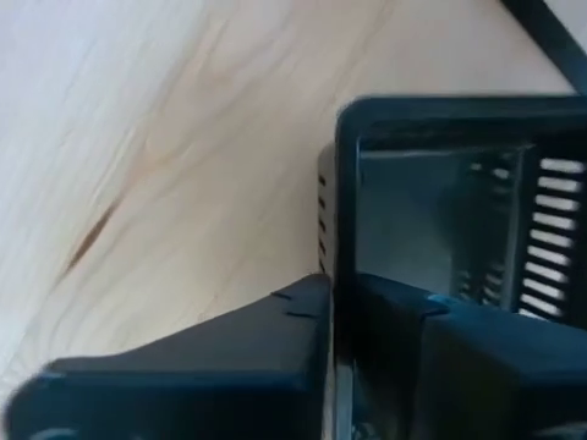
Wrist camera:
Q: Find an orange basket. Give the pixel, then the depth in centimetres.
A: I can't answer that: there isn't an orange basket in the photo.
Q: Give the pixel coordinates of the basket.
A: (415, 220)
